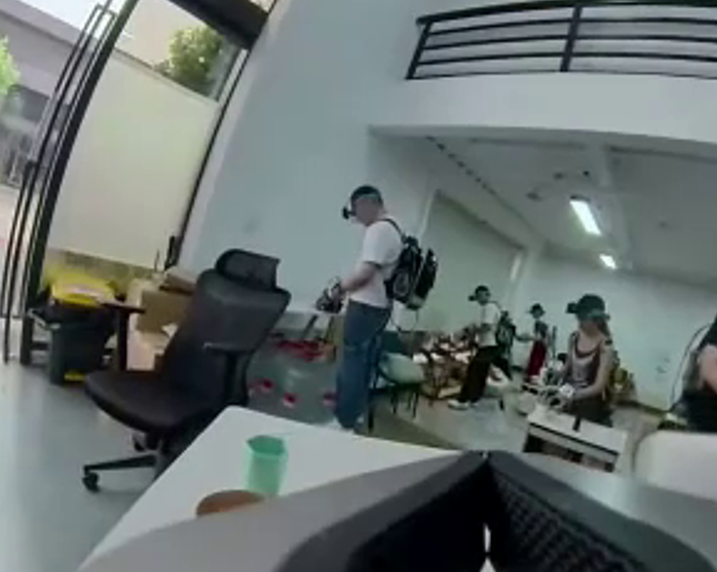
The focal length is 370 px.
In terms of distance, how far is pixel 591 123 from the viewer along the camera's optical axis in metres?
1.913

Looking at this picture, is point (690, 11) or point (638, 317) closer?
point (690, 11)

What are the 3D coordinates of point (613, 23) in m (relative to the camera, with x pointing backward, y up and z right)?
(-1.957, 2.006, 1.749)

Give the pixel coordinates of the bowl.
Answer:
(230,503)

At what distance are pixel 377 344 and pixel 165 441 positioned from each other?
141.3cm

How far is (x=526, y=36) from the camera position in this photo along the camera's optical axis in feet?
8.115

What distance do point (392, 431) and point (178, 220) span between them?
2291mm

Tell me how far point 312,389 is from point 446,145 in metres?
2.884

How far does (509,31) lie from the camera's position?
2604 millimetres

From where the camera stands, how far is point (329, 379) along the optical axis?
2.577 metres

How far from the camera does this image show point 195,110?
2640mm

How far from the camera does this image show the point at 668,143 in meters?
1.623

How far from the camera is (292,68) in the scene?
2.703 m

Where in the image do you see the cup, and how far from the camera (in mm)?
(267,461), 541 mm

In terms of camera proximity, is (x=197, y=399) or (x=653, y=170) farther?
(x=653, y=170)

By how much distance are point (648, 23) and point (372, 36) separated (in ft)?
7.594

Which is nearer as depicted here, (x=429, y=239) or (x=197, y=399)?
(x=197, y=399)

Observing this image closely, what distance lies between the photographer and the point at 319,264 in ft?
10.954

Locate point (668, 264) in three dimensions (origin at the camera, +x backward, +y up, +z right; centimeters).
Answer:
(-380.2, 25.6, 403.5)
